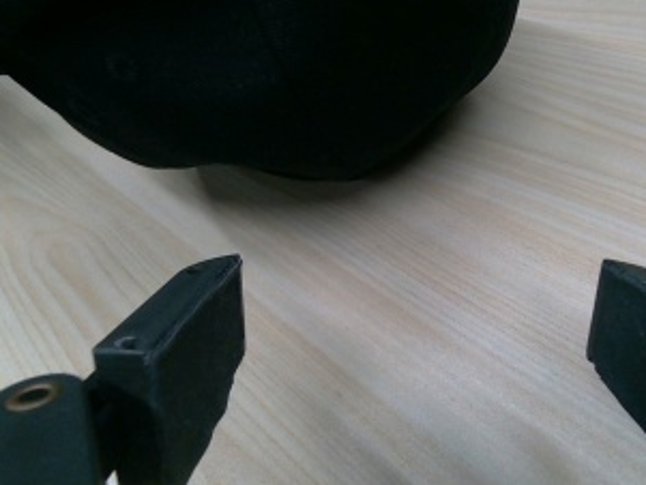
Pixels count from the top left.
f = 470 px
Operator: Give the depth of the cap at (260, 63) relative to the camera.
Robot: The camera is 12.2cm from the cap at (260, 63).
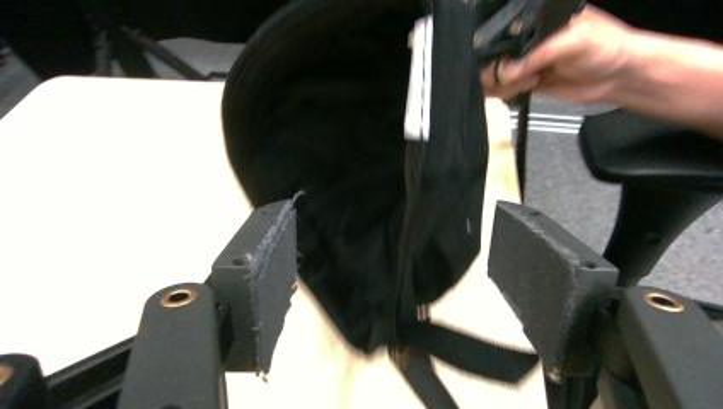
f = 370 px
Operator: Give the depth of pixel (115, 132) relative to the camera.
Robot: The camera is 43.4cm from pixel (115, 132).
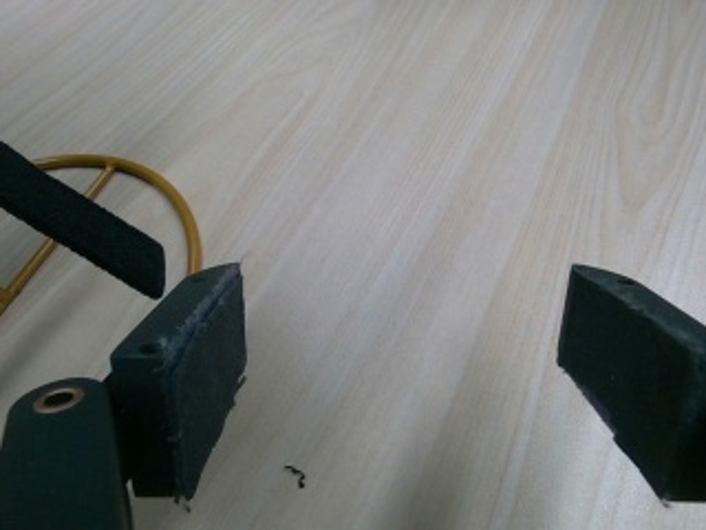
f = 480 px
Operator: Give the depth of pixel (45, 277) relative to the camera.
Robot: The camera is 19.9cm from pixel (45, 277).
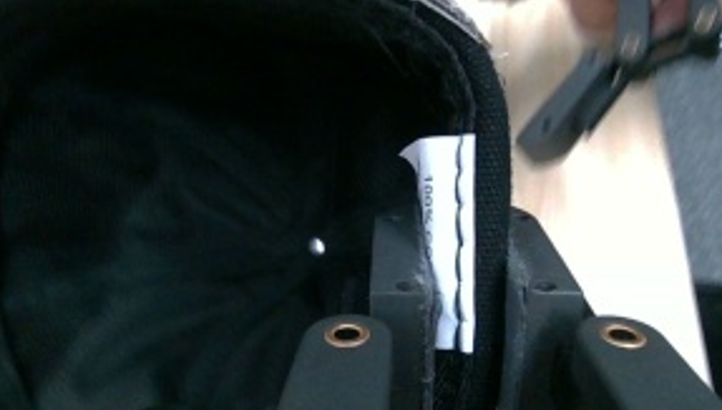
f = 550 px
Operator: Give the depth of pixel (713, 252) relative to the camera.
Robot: The camera is 101.7cm from pixel (713, 252).
